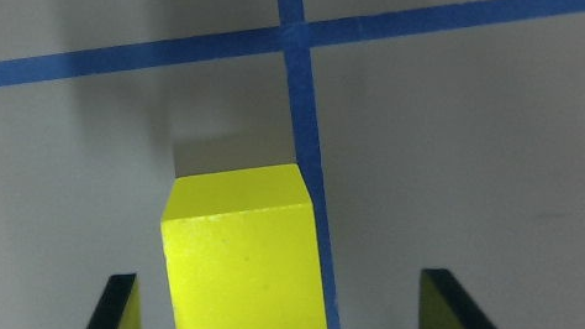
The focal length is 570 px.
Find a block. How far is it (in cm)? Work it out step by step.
Location: (238, 235)
Edge pixels: (167, 273), (317, 255)
Size in pixels = sqrt((317 - 167)**2 + (273 - 255)**2) = 151 px
Real size ~ 4.9 cm
Depth = focal length * real size / size in pixels = 570 * 4.9 / 151 = 18.5 cm
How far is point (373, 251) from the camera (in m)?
0.234
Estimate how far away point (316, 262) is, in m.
0.185
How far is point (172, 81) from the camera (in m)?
0.226
